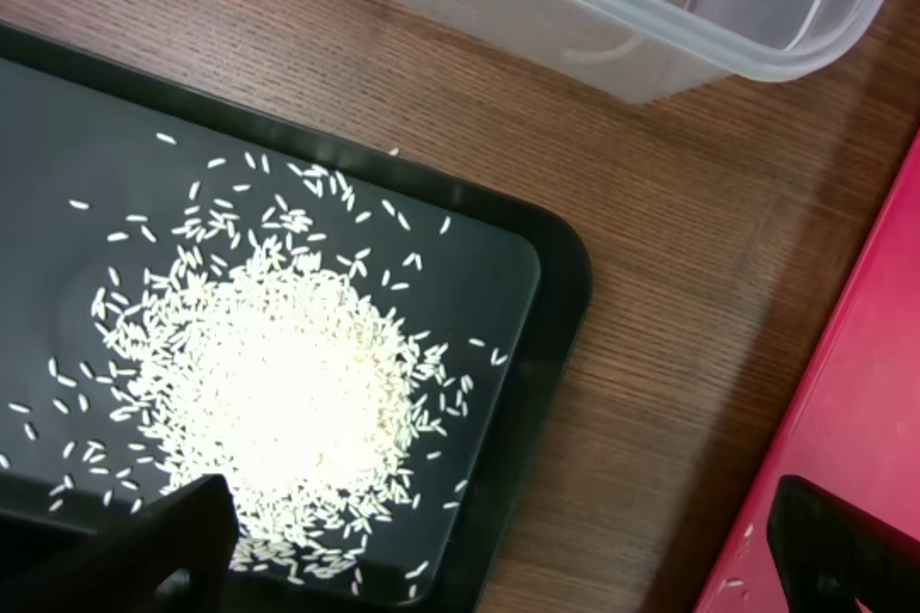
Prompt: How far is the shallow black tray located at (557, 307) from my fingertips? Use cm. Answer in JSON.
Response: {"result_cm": 12.6}

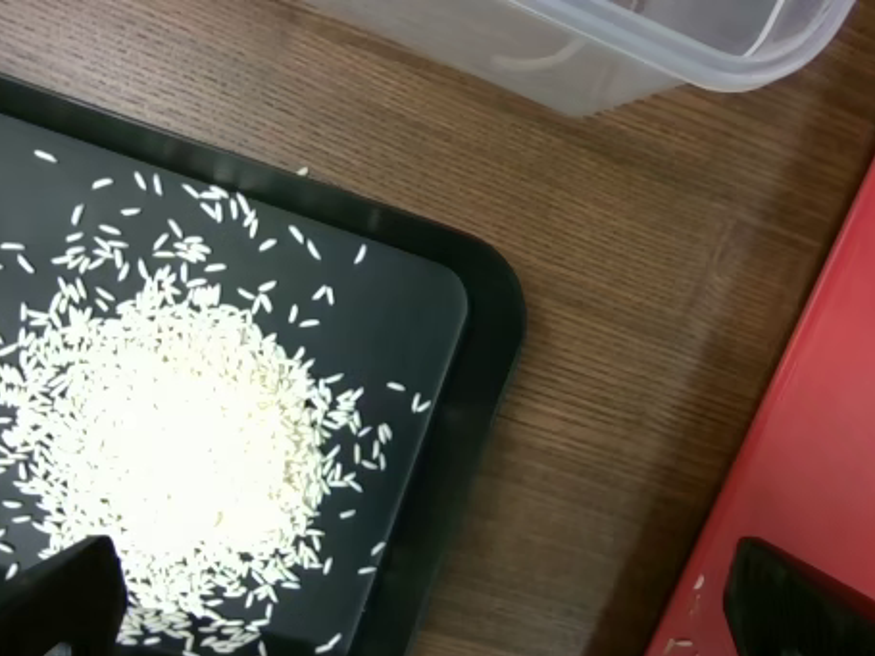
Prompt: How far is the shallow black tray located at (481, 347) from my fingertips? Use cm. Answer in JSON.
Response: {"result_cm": 12.6}

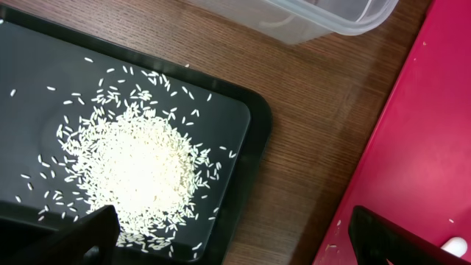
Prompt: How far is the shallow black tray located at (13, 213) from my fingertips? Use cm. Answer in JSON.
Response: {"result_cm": 23.0}

